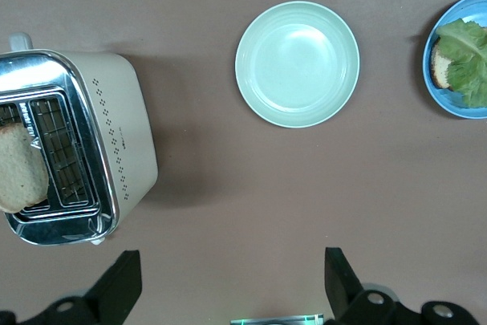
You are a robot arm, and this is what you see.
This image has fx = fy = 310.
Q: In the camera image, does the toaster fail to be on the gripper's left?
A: No.
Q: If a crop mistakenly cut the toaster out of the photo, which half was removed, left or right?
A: Left.
